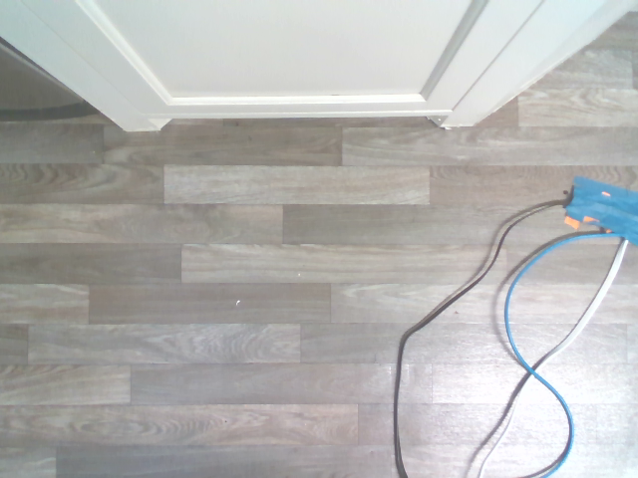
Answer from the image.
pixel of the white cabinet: x=278, y=49
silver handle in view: no
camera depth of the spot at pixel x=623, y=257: 104.0 cm
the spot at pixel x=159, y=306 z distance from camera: 101.2 cm
